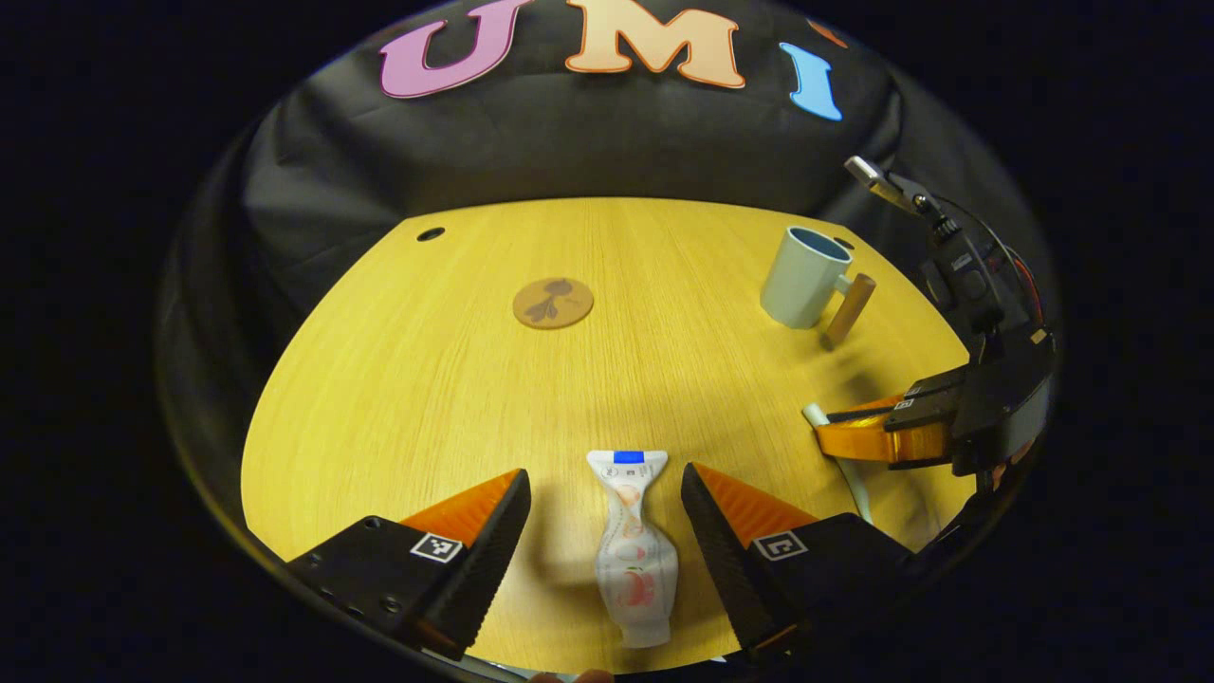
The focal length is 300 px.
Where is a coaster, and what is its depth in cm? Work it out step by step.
Location: (553, 304)
Opposite edges: (513, 304), (593, 304)
Span in the image = 593 - 513 = 80 px
True span ~ 7.7 cm
Depth = focal length * true span / span in the image = 300 * 7.7 / 80 = 28.9 cm
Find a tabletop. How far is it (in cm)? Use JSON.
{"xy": [664, 286], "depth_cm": 30.9}
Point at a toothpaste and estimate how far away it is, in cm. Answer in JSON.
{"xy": [634, 549], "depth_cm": 12.1}
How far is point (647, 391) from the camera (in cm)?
21.4
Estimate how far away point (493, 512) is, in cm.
9.6
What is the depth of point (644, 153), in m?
0.465
